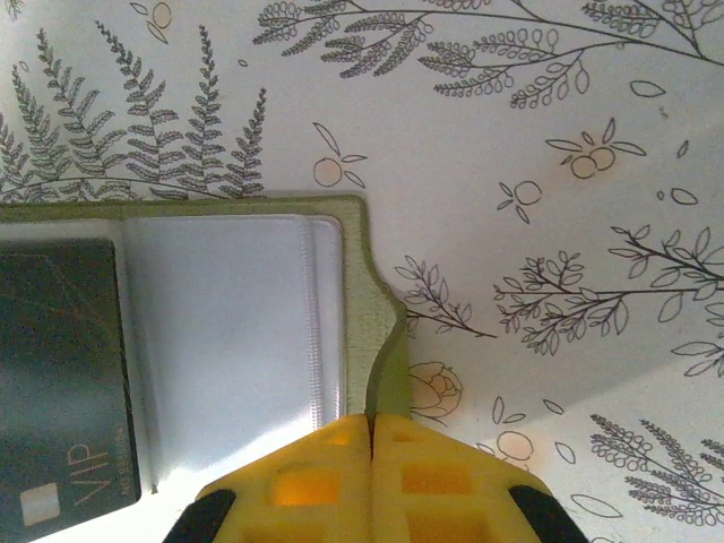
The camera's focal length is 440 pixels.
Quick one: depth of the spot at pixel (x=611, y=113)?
93 millimeters
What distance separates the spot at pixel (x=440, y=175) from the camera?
109 millimeters
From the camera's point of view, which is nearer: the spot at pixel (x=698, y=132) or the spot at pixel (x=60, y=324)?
the spot at pixel (x=698, y=132)
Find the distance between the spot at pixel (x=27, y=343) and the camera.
123 millimeters
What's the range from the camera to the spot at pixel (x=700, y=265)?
92 millimeters
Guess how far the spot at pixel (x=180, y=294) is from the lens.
140 millimeters
